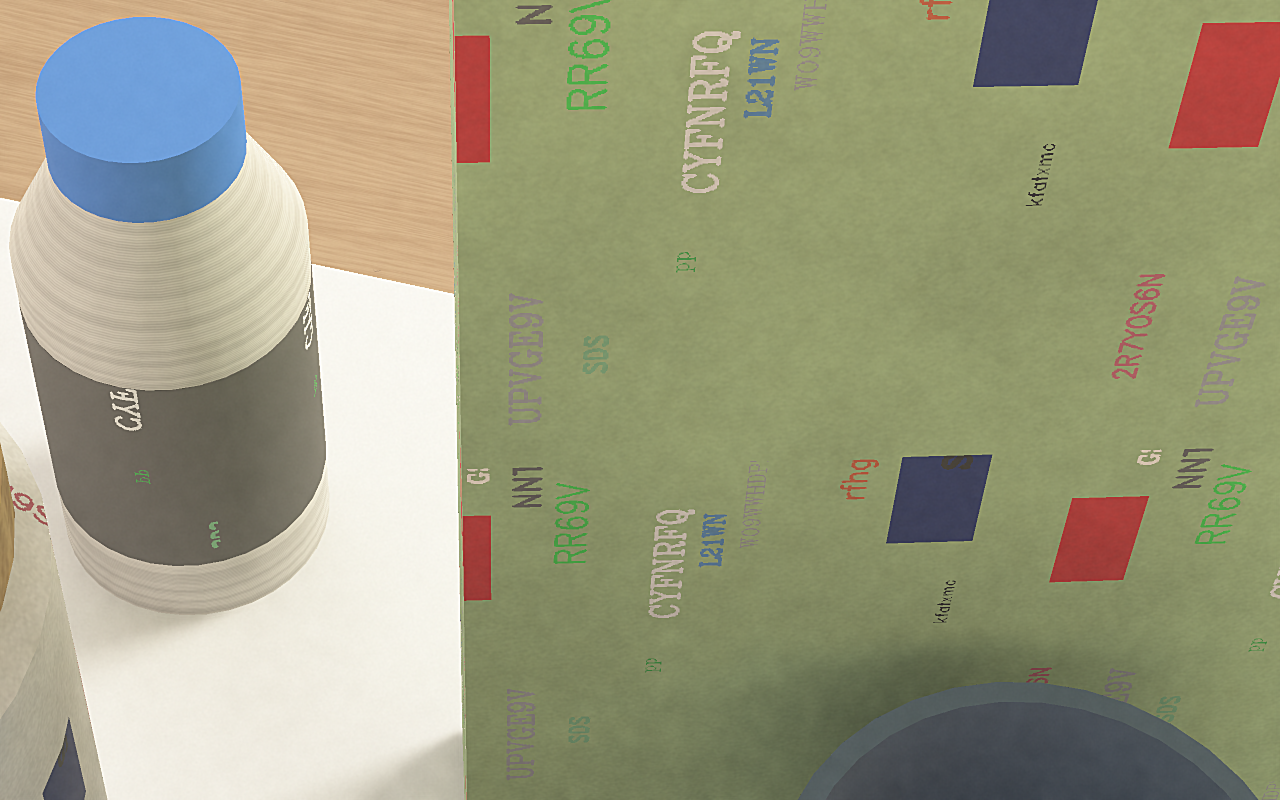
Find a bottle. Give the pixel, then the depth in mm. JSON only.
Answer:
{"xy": [170, 323], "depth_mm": 424}

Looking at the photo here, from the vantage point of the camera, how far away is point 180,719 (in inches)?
18.49

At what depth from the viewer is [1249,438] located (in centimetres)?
33.6

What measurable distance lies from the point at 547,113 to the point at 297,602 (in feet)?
0.711

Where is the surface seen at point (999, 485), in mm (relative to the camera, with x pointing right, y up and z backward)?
(44, -10, -340)

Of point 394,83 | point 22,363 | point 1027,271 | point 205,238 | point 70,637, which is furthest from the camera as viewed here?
point 394,83

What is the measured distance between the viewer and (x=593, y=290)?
0.306 meters

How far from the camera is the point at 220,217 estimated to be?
42.1 centimetres

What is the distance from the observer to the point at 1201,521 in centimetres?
34.9

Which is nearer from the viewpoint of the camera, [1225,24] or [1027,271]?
[1225,24]

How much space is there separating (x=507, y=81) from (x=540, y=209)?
0.020 metres

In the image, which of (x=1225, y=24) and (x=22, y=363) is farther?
(x=22, y=363)

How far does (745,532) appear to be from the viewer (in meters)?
0.345

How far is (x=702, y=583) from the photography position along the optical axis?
35.3 cm

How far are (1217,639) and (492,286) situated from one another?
0.400 ft

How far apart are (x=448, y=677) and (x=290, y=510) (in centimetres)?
3.9

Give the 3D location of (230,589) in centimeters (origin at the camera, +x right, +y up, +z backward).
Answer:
(-7.0, -3.2, -47.9)

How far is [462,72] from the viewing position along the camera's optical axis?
0.914 feet
